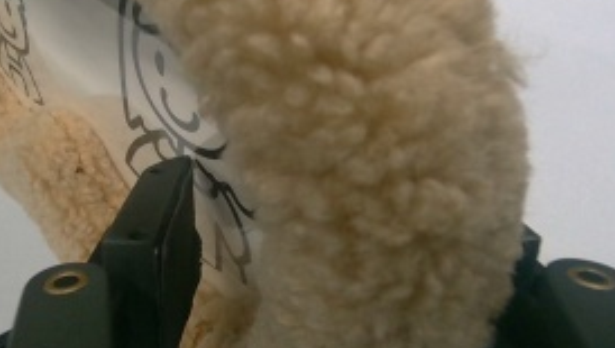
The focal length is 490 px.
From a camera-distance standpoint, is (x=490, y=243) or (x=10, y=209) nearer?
(x=490, y=243)

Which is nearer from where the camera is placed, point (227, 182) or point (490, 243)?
point (490, 243)

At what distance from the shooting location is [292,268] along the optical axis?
0.158 ft

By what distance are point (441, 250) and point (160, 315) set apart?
40 mm

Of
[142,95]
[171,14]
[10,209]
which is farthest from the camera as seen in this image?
[10,209]

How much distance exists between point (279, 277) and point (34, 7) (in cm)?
10.5

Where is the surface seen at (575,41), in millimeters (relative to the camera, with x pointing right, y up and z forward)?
(113, 56, 218)

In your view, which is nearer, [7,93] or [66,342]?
[66,342]

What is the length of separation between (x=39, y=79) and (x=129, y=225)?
0.095 metres

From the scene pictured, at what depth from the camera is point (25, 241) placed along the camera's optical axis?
0.494ft

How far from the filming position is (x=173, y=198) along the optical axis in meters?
0.079

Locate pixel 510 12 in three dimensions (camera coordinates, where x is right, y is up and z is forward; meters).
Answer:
(0.091, 0.073, 0.229)

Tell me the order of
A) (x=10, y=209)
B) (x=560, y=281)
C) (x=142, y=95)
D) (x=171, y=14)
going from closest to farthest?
1. (x=171, y=14)
2. (x=560, y=281)
3. (x=142, y=95)
4. (x=10, y=209)

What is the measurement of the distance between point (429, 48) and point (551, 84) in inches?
7.14

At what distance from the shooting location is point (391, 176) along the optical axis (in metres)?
0.044

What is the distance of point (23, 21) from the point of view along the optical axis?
125 mm

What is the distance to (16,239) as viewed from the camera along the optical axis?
0.151 metres

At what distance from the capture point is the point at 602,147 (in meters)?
0.184

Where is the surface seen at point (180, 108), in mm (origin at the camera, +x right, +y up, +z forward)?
(-23, 12, 86)

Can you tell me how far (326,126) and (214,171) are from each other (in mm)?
48

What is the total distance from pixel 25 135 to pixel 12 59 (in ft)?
0.168

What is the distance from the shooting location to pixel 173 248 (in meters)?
0.073

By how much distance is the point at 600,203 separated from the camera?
17.0 cm
